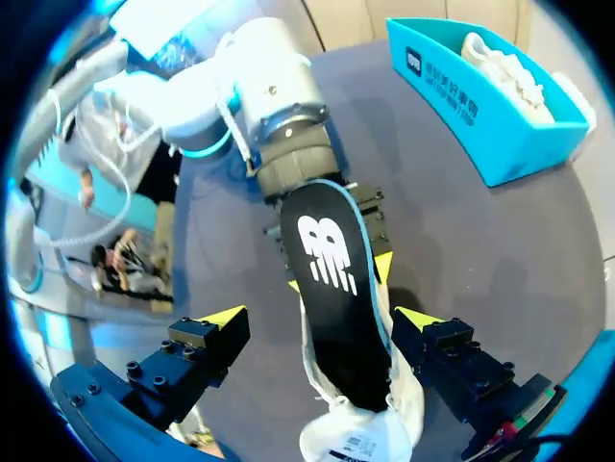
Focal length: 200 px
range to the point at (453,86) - 0.19 metres
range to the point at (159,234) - 1.72 metres
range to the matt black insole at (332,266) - 0.14 metres
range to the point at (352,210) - 0.12 metres
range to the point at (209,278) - 0.33 metres
